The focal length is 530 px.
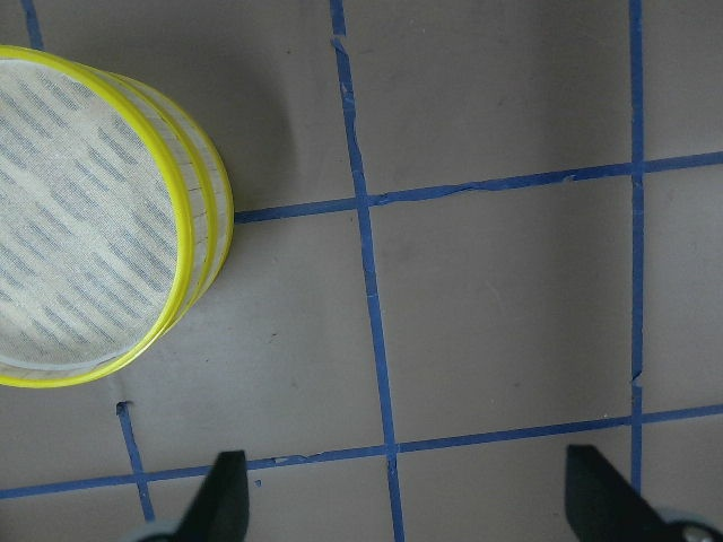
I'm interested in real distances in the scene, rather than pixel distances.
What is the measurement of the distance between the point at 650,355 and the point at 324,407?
0.31 m

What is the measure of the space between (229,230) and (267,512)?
285 millimetres

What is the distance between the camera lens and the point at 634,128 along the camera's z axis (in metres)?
0.44

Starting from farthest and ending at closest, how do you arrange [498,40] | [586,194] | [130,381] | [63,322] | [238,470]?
[130,381] > [586,194] > [498,40] > [63,322] > [238,470]

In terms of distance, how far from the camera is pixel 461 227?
1.500ft

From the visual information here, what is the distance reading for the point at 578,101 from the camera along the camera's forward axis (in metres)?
0.43

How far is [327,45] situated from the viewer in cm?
42.2

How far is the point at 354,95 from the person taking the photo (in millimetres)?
431

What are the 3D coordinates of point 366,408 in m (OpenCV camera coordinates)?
(0.003, 0.130, 0.496)

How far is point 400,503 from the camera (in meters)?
0.52

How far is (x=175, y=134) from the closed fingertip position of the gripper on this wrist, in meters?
0.29

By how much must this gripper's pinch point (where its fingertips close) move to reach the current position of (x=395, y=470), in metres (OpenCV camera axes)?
(0.019, 0.137, 0.352)

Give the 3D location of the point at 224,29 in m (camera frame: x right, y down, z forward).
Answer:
(-0.111, -0.192, 0.418)

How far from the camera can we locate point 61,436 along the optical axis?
500 millimetres

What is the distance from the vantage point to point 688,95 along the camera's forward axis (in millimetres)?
433

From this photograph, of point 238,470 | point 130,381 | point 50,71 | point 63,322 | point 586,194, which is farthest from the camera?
point 130,381

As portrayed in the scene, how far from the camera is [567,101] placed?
433 mm

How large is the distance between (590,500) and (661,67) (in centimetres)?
41.7

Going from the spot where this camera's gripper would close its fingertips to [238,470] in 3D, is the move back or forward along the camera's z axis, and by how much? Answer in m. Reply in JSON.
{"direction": "back", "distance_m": 0.024}

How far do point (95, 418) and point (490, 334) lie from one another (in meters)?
0.38

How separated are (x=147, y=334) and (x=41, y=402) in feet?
0.76

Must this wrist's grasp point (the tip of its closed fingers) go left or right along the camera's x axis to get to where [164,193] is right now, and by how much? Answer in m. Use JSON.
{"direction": "left", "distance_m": 0.149}

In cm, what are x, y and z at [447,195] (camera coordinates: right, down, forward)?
(7.2, -6.5, 45.1)

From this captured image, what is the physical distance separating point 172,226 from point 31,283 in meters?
0.11

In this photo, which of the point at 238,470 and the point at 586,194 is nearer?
the point at 238,470

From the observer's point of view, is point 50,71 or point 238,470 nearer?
point 238,470
